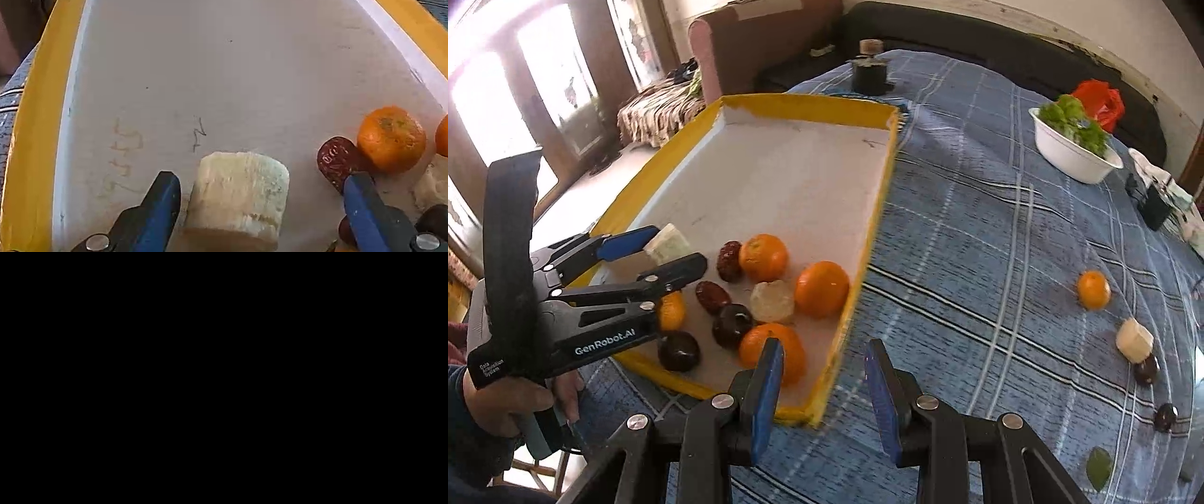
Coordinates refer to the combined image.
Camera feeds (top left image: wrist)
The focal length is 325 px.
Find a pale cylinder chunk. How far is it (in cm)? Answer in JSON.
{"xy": [238, 202], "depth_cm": 10.6}
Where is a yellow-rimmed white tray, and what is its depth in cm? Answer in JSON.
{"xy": [64, 54], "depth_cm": 16.2}
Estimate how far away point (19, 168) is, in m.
0.095
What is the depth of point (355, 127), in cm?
17.5
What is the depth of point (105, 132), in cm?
15.3
